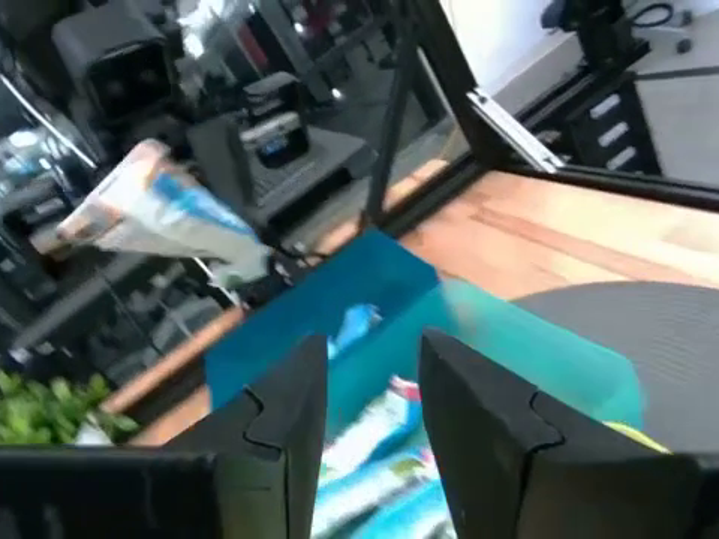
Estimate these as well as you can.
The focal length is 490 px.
depth of pixel [301, 310]
A: 59 cm
B: 28 cm
A
What's the camera's distance to pixel [516, 39]?
A: 350 cm
B: 232 cm
C: 153 cm
D: 102 cm
A
From where this photo was taken, how far away is pixel [262, 282]?
A: 66 cm
B: 135 cm
C: 278 cm
A
Depth of pixel [679, 295] from the viewer?
A: 56 cm
B: 38 cm
B
Check whether the distance from the camera to pixel [522, 193] exceeds 26 cm.
A: Yes
B: No
A
